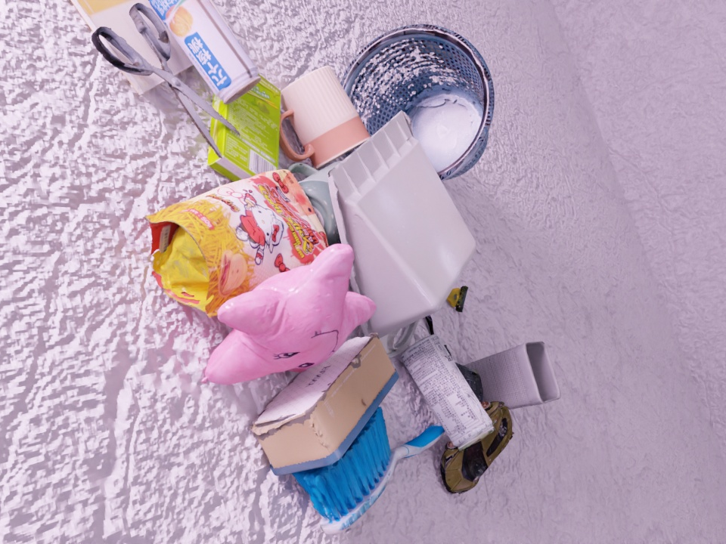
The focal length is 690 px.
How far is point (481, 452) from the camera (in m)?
0.926
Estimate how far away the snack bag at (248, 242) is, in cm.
68.4
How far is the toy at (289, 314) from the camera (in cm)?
65.2
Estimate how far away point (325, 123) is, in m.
0.840
